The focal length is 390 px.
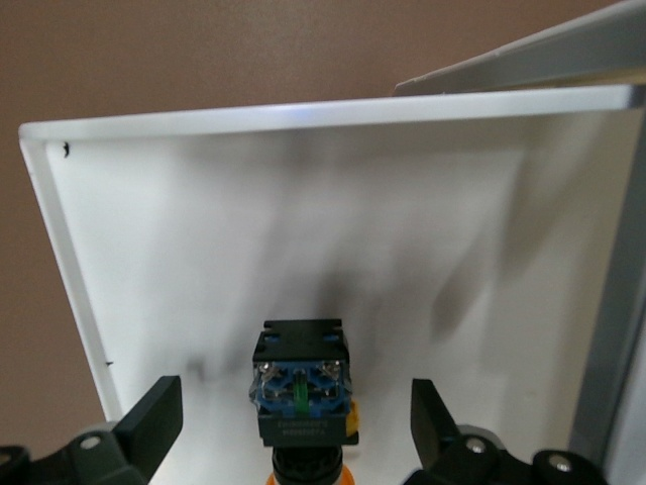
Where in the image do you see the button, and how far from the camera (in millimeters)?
[300,389], 139 millimeters

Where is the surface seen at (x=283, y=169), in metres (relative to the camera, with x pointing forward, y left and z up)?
(0.135, 0.015, 0.026)

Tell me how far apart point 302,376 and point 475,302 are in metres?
0.073

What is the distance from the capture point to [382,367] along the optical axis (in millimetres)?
170

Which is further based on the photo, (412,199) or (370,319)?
(370,319)

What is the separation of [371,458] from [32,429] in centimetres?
44.5

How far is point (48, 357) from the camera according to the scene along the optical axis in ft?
1.342

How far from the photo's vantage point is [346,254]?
0.149m

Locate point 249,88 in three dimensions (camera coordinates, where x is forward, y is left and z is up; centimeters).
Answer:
(32.8, 6.4, 13.1)

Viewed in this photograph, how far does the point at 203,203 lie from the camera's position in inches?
5.55

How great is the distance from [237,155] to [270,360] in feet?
0.238

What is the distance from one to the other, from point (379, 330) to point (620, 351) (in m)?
0.085

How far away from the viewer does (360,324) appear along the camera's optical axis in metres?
0.162

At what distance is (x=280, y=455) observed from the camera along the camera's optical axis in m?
0.154

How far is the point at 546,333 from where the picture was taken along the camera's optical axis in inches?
6.11

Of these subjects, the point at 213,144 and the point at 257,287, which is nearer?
the point at 213,144

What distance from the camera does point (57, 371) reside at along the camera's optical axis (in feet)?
1.362
